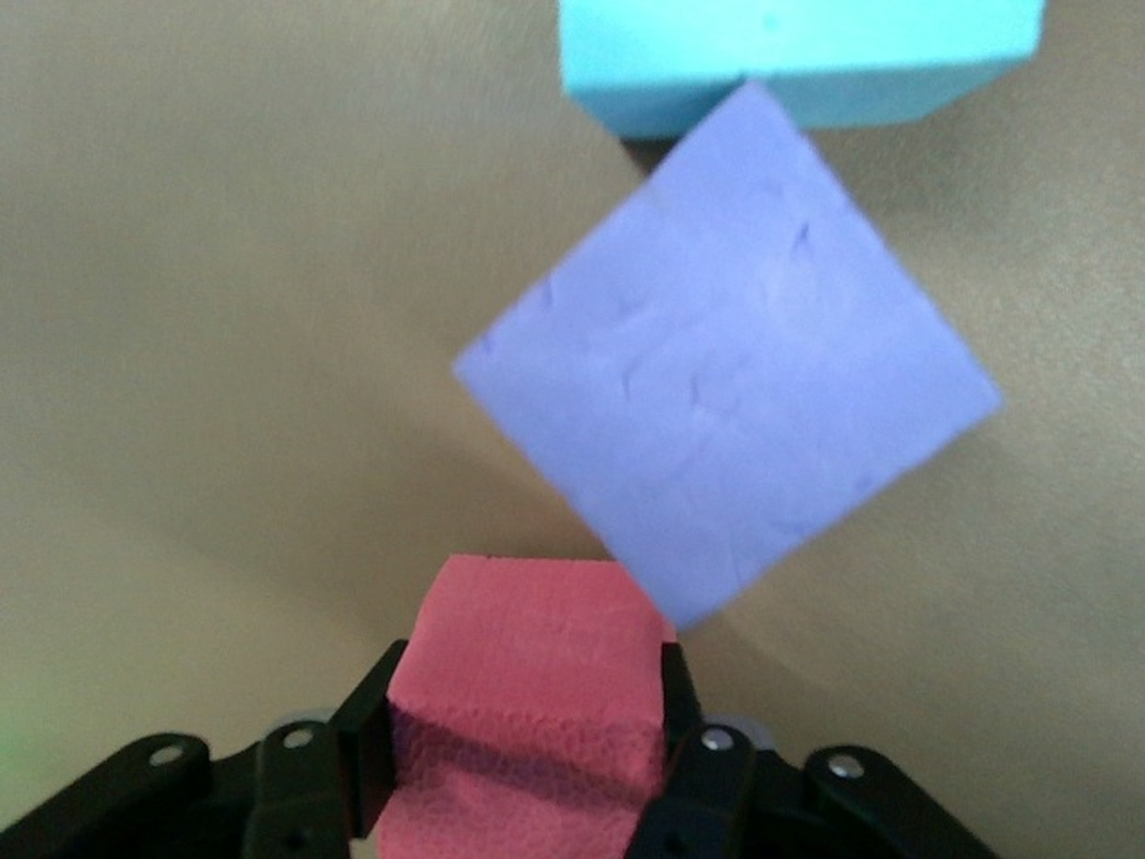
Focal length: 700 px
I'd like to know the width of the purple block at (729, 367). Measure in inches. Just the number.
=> 2.4
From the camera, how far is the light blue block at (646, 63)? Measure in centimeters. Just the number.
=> 9.9
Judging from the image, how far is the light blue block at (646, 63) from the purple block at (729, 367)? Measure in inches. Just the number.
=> 1.8
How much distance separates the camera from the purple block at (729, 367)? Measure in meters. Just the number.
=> 0.104
